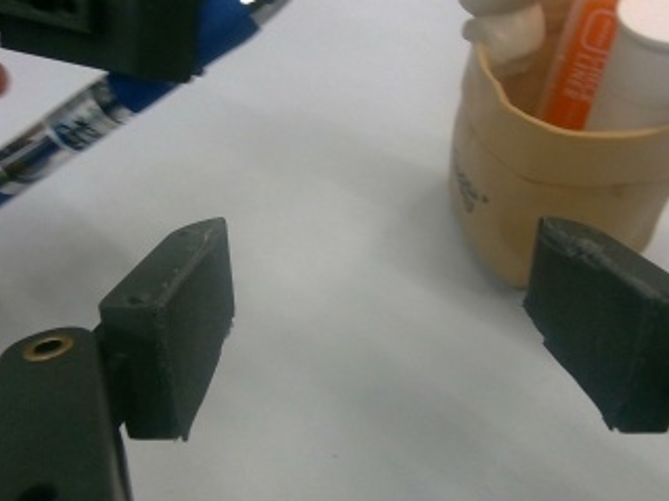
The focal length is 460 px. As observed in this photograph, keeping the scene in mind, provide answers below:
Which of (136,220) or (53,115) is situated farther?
(136,220)

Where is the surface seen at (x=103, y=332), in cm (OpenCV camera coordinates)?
(-3.5, 1.2, 6.9)

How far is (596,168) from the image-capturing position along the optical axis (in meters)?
0.12

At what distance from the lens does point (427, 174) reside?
21.5 centimetres

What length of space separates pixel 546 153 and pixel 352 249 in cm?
9.5

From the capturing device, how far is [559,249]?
90 millimetres

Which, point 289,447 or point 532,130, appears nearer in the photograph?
point 532,130

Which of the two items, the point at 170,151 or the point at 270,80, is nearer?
the point at 170,151

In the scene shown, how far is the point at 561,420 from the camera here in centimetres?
14.2

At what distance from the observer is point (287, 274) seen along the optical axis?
19.3cm

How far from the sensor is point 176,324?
0.07m

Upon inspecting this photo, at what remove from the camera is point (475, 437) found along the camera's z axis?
14.3 centimetres

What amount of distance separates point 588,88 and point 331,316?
0.397ft

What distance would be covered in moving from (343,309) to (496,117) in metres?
0.09

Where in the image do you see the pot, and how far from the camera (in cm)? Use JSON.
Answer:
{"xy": [555, 197], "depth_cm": 12.8}

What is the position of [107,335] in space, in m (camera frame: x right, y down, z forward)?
(-0.034, 0.013, 0.069)

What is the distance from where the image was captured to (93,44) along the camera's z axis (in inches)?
3.80

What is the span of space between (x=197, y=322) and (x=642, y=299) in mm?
74
